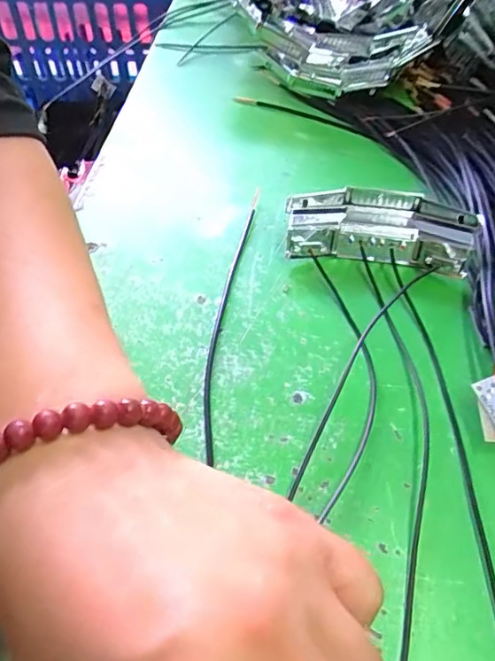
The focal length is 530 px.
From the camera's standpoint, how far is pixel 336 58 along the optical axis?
0.390m

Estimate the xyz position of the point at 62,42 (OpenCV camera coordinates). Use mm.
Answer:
(-306, -474, 873)

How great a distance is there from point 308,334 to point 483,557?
0.391 ft

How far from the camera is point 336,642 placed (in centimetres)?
12.7

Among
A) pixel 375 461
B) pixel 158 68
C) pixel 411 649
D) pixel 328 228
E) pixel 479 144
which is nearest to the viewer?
pixel 411 649

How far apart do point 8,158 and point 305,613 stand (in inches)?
8.12

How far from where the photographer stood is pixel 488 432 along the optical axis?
0.720 feet

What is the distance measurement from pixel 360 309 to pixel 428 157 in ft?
0.499

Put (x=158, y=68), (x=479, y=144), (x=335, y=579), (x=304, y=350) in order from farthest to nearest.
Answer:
(x=158, y=68) > (x=479, y=144) > (x=304, y=350) > (x=335, y=579)

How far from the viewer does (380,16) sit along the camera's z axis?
0.365 meters

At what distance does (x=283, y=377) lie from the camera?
24.5 cm

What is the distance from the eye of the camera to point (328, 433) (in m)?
0.224

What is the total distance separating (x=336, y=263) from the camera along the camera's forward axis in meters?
0.295

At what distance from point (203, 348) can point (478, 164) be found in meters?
0.225

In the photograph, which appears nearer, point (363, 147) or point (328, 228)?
point (328, 228)

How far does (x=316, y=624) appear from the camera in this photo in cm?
12.6

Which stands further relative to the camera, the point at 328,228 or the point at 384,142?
the point at 384,142

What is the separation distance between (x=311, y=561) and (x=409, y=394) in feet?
0.394

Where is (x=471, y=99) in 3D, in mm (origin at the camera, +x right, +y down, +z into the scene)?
(160, -164, 378)

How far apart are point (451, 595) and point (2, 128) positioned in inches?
10.01

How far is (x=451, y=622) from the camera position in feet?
0.593

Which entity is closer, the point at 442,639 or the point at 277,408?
the point at 442,639

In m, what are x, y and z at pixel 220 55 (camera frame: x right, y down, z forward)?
(-0.024, -0.244, 0.469)
